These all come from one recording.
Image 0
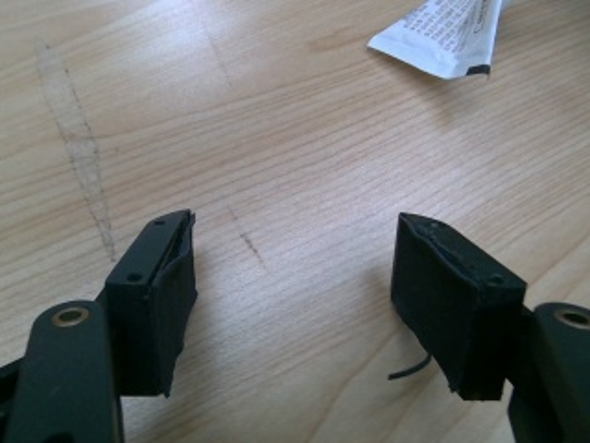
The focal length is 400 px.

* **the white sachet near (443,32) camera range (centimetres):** 14.5
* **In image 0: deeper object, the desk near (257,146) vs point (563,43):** point (563,43)
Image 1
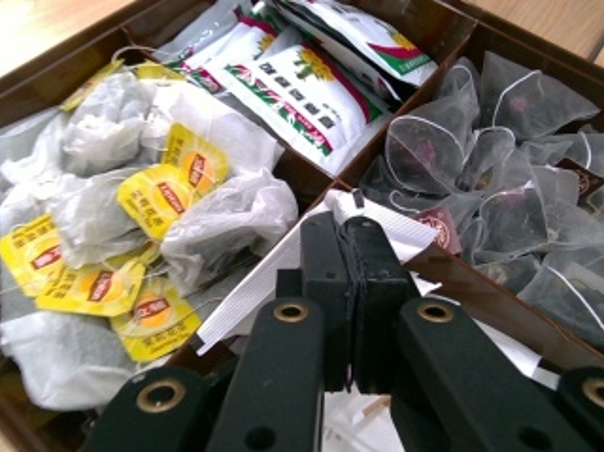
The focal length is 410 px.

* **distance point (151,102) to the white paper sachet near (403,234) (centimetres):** 11.7
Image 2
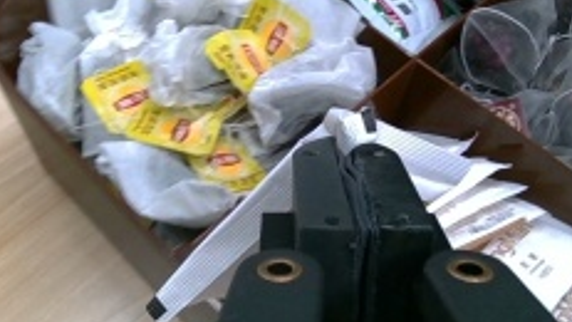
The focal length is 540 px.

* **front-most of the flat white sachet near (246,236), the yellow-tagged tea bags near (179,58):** flat white sachet
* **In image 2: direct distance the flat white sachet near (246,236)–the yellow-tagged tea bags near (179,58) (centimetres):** 8.9
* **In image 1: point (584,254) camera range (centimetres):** 16.0
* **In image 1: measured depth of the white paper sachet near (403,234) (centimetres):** 14.1
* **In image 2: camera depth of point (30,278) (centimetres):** 20.6
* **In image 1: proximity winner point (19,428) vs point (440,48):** point (19,428)
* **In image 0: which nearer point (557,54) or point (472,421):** point (472,421)
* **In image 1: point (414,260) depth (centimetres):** 16.1
